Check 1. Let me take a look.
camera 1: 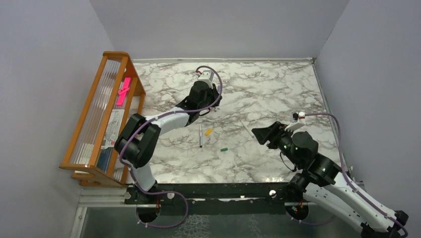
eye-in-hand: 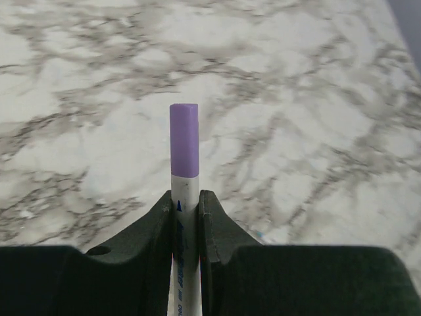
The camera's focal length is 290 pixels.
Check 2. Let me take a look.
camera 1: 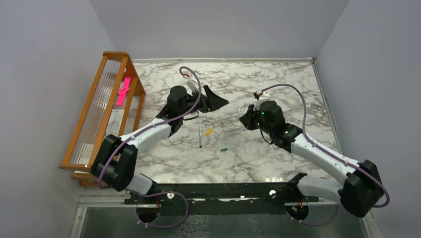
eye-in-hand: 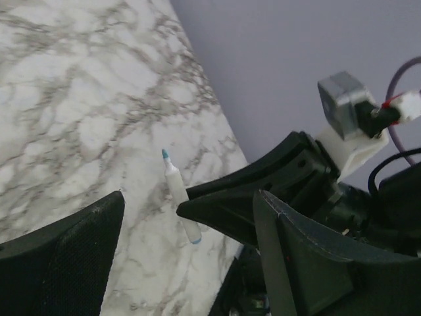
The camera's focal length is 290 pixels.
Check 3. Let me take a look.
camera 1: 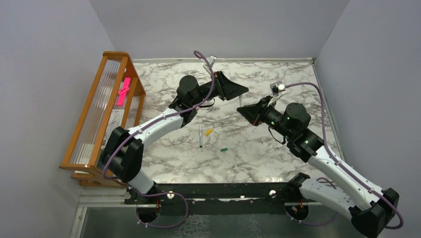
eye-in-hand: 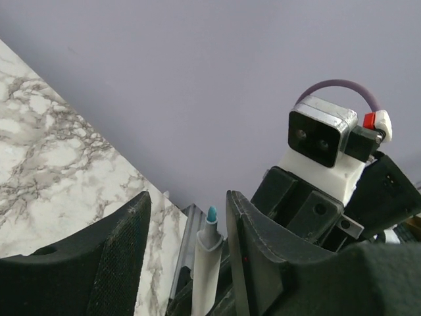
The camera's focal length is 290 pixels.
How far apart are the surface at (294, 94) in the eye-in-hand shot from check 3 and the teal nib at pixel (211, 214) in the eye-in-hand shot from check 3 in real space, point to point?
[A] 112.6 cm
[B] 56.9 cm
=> B
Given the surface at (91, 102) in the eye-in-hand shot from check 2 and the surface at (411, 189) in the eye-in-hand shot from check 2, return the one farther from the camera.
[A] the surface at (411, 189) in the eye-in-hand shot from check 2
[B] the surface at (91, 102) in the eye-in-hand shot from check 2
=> B
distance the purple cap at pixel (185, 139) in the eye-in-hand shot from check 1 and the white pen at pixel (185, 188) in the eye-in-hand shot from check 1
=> 2.0 cm.
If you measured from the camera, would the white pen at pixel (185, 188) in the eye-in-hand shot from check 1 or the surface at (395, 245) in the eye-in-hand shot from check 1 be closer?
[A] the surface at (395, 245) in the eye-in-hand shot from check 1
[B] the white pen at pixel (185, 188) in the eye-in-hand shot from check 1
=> B
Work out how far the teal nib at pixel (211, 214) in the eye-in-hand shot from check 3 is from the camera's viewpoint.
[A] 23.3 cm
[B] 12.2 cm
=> B
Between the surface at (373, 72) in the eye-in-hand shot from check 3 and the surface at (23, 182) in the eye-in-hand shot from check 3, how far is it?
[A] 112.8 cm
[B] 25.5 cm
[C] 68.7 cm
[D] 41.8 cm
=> C
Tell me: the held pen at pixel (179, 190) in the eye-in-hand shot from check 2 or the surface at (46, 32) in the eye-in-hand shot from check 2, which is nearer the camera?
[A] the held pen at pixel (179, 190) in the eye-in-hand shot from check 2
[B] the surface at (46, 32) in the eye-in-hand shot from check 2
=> A
